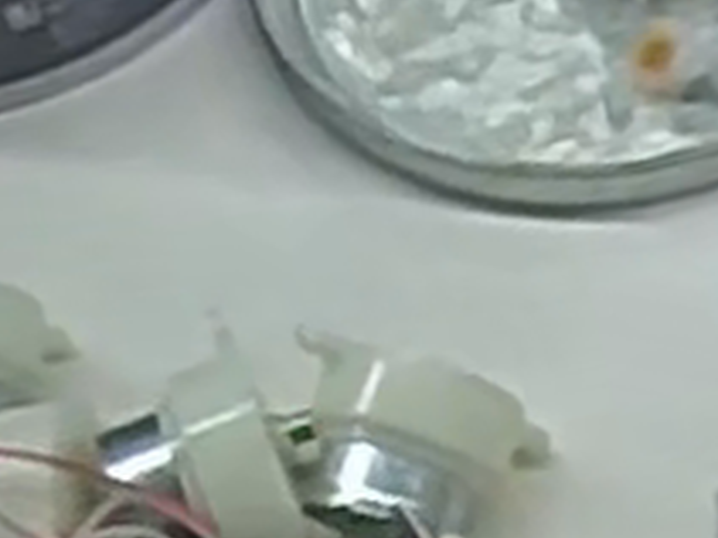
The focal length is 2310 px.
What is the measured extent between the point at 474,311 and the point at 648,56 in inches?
2.34

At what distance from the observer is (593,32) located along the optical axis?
0.43 m

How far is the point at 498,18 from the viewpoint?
17.06 inches

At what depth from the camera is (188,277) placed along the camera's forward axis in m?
0.41

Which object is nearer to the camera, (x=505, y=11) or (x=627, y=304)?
(x=627, y=304)

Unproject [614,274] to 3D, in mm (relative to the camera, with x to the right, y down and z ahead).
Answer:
(44, 1, 397)

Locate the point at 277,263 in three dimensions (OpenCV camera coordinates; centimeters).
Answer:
(-1.4, -0.1, 40.9)

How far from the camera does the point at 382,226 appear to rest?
410 mm

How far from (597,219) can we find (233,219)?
0.07m

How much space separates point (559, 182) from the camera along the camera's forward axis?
1.314 ft

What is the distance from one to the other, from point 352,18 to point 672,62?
0.06m

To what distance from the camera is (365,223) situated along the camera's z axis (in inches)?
16.20

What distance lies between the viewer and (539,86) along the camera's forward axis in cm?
42.1

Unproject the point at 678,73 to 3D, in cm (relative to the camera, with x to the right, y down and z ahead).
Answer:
(5.7, -3.5, 41.0)

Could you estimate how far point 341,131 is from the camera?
42.3cm

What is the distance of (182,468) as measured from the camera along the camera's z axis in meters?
0.35

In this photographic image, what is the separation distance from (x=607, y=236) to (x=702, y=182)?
0.02 m

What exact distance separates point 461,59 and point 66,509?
0.12m
